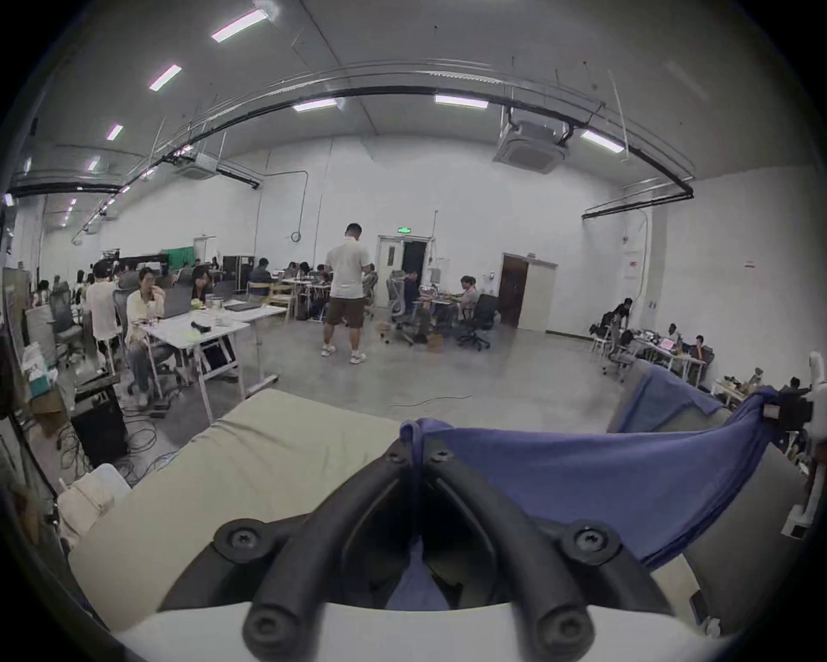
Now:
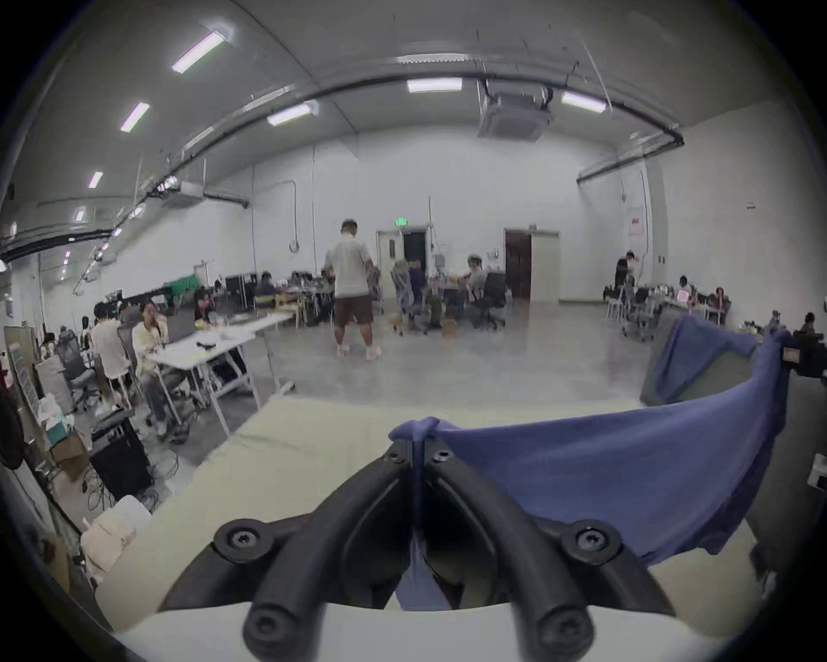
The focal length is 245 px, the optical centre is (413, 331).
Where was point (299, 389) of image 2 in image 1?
[281, 383]
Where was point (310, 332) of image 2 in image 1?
[299, 327]
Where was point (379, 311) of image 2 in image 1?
[369, 316]
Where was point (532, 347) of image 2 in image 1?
[511, 373]
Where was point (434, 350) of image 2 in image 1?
[417, 362]
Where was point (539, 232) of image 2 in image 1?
[537, 261]
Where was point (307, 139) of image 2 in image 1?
[327, 133]
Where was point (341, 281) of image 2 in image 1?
[338, 282]
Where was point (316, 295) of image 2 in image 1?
[310, 289]
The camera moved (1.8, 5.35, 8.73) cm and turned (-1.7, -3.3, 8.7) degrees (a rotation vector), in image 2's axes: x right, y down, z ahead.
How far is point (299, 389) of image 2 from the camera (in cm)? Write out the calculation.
Match in image 1: (281, 383)
Lens distortion: too large to triangulate
Estimated depth ≈ 225.8 cm
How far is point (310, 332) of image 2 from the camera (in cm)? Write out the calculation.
Match in image 1: (299, 327)
Lens distortion: too large to triangulate
Estimated depth ≈ 427.9 cm
